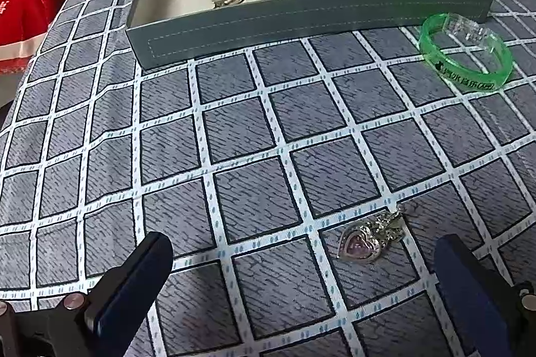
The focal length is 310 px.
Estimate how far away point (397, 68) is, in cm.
19.3
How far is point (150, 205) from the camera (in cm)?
13.8
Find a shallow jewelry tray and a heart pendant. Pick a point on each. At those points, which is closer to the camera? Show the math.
Shallow jewelry tray: at (172, 24), depth ~ 17.0 cm
Heart pendant: at (358, 245), depth ~ 12.5 cm
Compare the depths: 12.5 < 17.0
Closer to the camera: heart pendant
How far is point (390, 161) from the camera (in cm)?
15.3
